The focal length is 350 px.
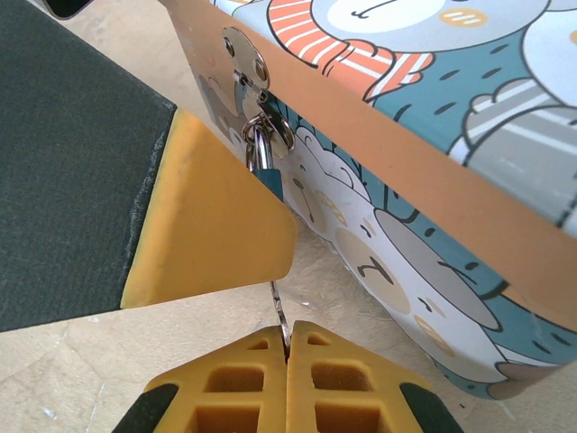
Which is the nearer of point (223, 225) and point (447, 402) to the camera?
point (223, 225)

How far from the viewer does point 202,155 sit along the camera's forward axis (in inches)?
2.40

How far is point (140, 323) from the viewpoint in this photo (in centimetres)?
17.4

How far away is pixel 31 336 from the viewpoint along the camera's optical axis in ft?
0.654

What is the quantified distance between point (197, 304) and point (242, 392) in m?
0.112

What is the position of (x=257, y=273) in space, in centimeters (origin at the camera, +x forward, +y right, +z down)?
(7.7, -0.7, 1.3)

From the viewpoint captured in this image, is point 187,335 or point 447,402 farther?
point 187,335

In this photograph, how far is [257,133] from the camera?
9.8 cm

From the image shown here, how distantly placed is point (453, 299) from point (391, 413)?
28 millimetres

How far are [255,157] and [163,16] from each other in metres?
0.293

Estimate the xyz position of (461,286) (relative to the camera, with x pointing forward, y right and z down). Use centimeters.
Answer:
(6.7, 3.3, 1.4)

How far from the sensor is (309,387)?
0.063m

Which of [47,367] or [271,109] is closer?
[271,109]

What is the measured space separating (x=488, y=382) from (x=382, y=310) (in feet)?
0.173

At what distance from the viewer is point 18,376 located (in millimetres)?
190

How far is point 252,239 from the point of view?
0.245 ft

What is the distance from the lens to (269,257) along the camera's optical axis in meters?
0.080
